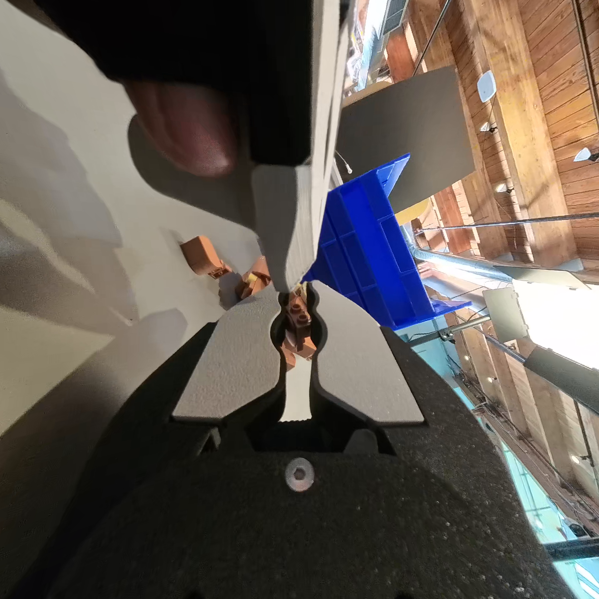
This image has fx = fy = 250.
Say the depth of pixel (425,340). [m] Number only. 0.815
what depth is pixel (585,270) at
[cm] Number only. 295.1
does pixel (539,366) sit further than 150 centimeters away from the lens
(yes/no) no
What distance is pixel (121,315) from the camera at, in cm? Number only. 11.4
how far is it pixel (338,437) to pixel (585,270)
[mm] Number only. 4426
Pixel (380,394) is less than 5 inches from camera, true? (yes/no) yes
